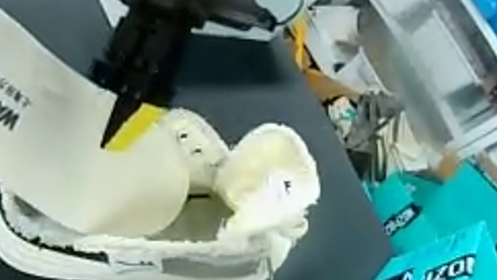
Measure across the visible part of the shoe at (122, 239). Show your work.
Real size ≈ 21.5 cm
Edge pixels: (8, 265), (317, 196)
Size in the image = √((317 − 8)² + (265 − 196)²) = 317 px
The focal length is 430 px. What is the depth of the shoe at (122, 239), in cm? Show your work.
Distance from the camera = focal length × real size ÷ size in the image = 430 × 21.5 ÷ 317 = 29.2 cm
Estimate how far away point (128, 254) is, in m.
0.267
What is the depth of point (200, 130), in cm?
30.2
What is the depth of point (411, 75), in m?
2.069
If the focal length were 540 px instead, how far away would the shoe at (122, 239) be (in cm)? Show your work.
Distance from the camera = focal length × real size ÷ size in the image = 540 × 21.5 ÷ 317 = 36.6 cm
